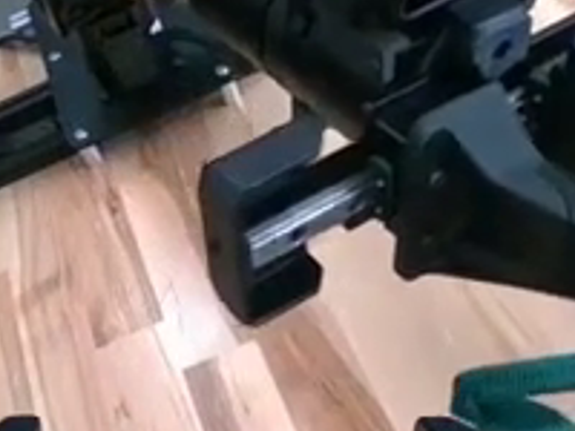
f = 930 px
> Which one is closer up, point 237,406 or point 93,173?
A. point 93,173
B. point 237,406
B. point 237,406
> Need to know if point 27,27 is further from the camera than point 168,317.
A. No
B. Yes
B. Yes
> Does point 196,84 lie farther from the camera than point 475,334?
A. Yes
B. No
A. Yes
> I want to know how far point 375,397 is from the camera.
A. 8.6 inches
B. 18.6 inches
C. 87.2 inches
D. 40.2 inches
B. 18.6 inches
